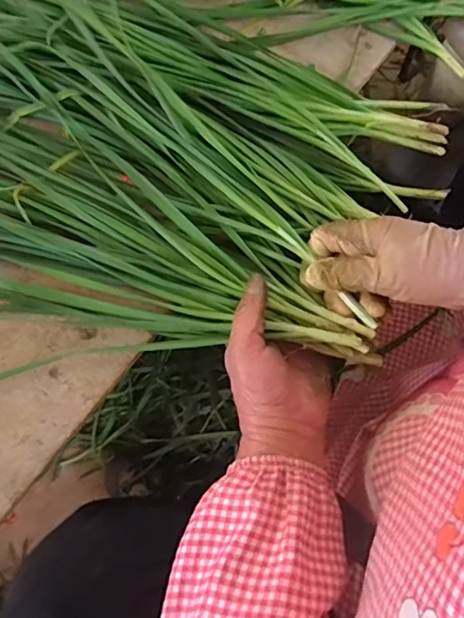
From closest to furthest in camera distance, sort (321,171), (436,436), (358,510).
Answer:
(436,436)
(358,510)
(321,171)

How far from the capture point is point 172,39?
1.402ft

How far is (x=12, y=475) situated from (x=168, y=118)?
288 millimetres

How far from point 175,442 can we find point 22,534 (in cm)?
24.1

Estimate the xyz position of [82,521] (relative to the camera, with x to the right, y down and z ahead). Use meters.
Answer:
(-0.100, 0.140, 0.356)

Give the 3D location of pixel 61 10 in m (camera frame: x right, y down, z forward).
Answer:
(-0.152, -0.266, 0.433)

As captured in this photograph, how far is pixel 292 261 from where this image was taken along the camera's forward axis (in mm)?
388

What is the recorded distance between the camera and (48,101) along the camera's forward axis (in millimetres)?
410

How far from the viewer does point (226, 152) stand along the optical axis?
39.9cm

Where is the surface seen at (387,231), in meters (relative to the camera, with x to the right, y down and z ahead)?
(0.102, -0.052, 0.346)

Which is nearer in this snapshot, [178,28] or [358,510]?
[358,510]

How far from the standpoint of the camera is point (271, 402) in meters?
0.34

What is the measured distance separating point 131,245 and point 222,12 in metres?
0.24

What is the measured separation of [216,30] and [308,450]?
0.35 meters

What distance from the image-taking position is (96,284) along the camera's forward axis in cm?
39.3

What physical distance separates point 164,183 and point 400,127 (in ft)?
0.63

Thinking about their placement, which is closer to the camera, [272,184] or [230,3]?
[272,184]

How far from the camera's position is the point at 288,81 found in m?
0.42

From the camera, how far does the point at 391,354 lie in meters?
0.58

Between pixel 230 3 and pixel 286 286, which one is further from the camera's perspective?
pixel 230 3

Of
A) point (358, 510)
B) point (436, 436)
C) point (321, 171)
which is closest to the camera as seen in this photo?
point (436, 436)

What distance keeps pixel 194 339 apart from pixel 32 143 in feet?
0.71

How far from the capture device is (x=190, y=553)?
0.31 meters
